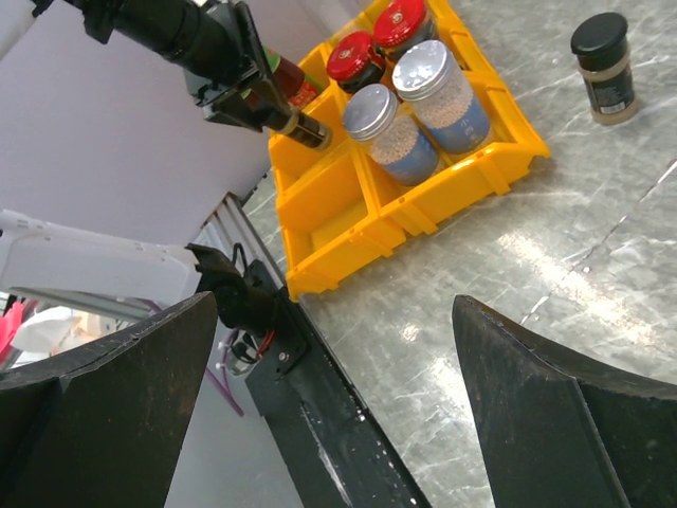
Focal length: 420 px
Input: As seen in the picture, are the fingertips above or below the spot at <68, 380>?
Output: Above.
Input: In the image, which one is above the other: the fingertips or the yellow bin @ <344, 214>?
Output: The yellow bin @ <344, 214>.
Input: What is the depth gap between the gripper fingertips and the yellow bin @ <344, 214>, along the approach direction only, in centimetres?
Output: 33.3 cm.
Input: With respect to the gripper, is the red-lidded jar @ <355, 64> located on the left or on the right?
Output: Right.
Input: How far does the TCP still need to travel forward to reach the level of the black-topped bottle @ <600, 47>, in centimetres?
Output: 26.2 cm.
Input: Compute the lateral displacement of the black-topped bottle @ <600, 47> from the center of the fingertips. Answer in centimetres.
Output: Right 20.9 cm.
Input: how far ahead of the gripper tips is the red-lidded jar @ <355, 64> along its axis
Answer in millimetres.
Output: 386 mm.
